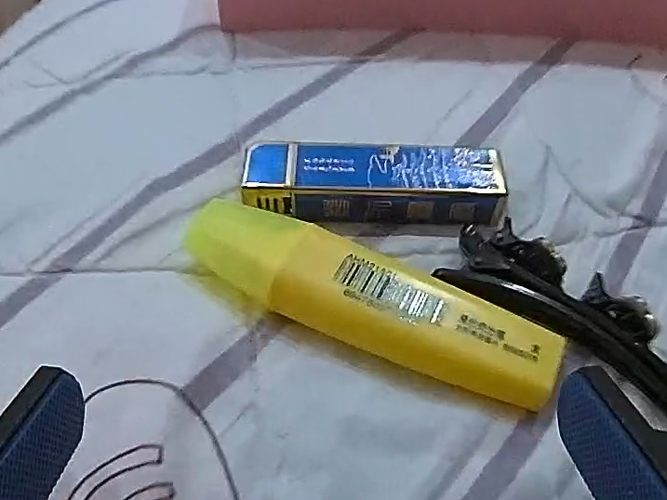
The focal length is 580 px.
Operator: Suppose someone pokes the black hair clip so it slides left in the picture; does it go toward the centre or away from the centre of the frame?
Robot: toward the centre
Operator: If you push the black hair clip toward the centre of the photo, on which side of it are you, right or left?
Robot: right
